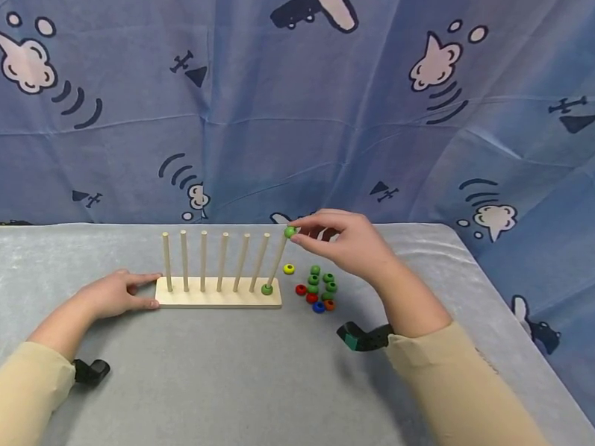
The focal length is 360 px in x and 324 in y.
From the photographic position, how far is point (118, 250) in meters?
0.611

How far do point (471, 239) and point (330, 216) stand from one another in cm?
47.7

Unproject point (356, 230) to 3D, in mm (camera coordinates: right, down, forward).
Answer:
(66, 11, 448)

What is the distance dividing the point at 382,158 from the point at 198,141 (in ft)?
1.099

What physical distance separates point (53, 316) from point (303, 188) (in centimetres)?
48.7

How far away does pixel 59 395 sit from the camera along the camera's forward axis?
0.357 metres

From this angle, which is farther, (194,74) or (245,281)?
(245,281)

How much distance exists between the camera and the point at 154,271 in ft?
1.864

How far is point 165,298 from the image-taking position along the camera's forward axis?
55.1 centimetres

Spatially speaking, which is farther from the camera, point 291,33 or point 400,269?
point 291,33

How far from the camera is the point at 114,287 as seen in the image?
0.479m

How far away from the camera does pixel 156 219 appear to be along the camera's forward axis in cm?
67.7

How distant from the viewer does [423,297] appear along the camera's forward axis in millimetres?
426

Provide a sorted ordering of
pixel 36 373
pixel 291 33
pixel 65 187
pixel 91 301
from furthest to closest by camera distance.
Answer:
1. pixel 65 187
2. pixel 291 33
3. pixel 91 301
4. pixel 36 373

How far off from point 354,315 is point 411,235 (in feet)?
0.856

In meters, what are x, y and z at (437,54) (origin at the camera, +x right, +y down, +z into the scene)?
(0.196, -0.272, 0.586)

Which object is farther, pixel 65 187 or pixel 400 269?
pixel 65 187

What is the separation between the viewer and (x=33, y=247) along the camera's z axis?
57.3 cm

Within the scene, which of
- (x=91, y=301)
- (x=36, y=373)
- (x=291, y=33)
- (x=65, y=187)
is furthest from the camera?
(x=65, y=187)

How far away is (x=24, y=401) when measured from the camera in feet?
0.960

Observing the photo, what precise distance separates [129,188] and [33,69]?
256 mm

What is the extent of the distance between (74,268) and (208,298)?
0.250 metres

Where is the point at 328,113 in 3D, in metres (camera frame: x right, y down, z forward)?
(0.046, -0.193, 0.596)
